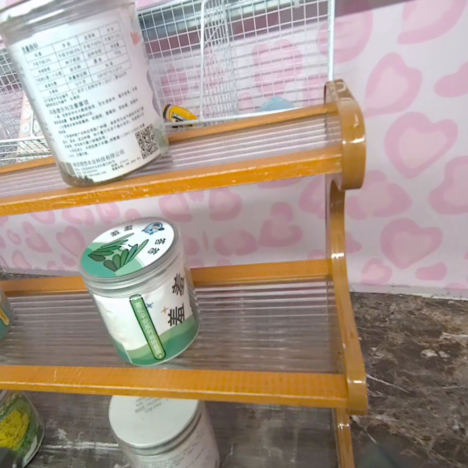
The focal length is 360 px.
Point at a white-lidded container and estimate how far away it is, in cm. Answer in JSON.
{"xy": [69, 32], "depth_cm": 19.6}
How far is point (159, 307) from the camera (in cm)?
27.1
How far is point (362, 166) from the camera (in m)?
0.187
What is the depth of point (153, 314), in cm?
27.1
